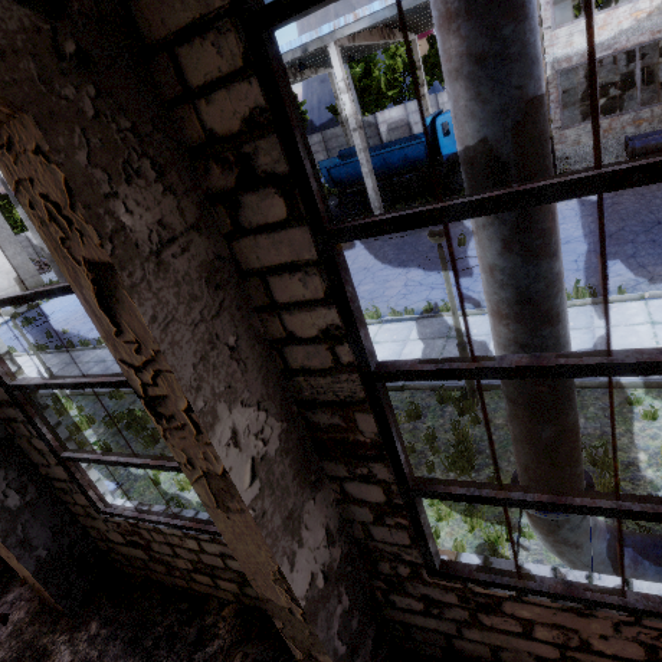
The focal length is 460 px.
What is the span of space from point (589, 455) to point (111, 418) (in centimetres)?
1098

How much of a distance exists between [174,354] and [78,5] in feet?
5.54

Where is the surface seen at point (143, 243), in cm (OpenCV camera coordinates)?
(-95, -44, 235)

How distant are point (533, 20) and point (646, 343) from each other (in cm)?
768

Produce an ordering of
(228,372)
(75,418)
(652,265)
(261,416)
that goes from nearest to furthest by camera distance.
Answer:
(228,372)
(261,416)
(652,265)
(75,418)

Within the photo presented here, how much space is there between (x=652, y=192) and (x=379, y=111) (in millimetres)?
37384

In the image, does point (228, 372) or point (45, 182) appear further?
point (228, 372)

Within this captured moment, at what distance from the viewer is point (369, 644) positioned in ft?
13.6

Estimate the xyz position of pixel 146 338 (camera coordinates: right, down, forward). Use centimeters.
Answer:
(-96, 4, 239)

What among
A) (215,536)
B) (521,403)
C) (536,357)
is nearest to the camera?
(536,357)

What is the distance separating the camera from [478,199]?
7.18 feet

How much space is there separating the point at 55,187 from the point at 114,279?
0.47m

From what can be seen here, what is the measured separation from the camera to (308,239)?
2.64 m

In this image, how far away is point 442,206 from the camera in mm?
2274

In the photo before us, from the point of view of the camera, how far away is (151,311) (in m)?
2.36

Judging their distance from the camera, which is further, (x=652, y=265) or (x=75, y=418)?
(x=75, y=418)

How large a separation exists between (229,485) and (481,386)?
682 centimetres

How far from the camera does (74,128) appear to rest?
2075mm

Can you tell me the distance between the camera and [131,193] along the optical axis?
7.59 ft

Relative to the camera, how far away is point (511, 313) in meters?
3.44

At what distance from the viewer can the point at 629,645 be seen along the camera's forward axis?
10.9 feet

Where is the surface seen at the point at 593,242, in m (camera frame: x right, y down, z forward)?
(7.39, -2.49, 12.94)

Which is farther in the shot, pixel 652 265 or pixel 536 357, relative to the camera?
pixel 652 265
